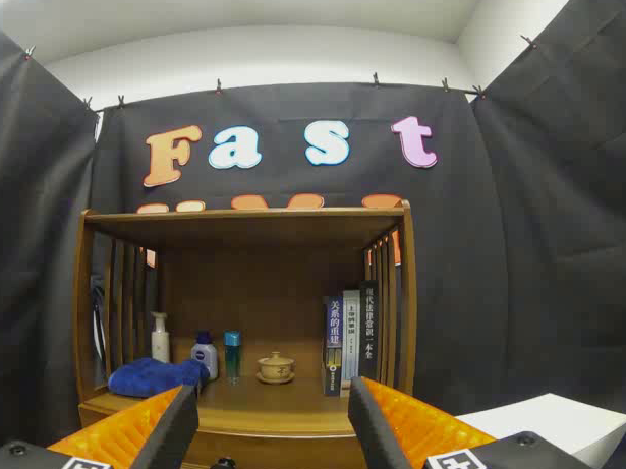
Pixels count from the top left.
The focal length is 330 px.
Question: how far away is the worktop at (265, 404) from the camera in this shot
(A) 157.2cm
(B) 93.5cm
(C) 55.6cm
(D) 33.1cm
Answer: (C) 55.6cm

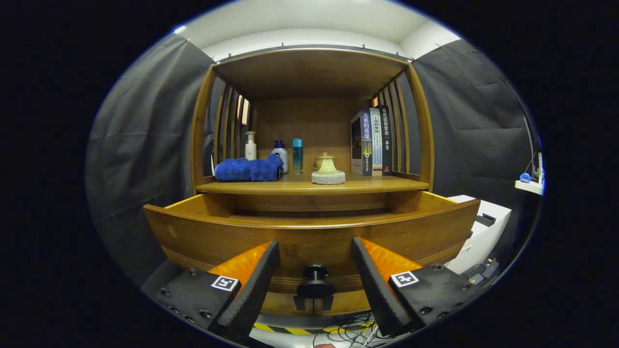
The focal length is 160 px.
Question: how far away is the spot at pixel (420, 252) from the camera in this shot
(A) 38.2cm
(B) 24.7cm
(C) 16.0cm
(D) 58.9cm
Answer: (C) 16.0cm

